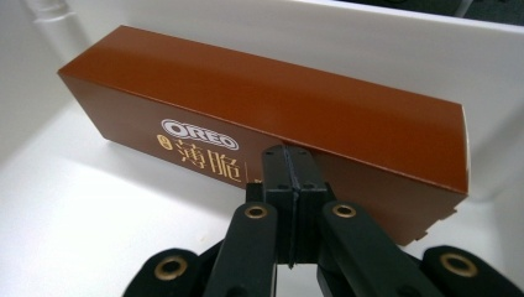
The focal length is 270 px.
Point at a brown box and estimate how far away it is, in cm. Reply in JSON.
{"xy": [195, 102], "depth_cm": 12.1}
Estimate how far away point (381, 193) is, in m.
0.09
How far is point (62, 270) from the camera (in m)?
0.13
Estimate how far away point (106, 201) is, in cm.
15.5
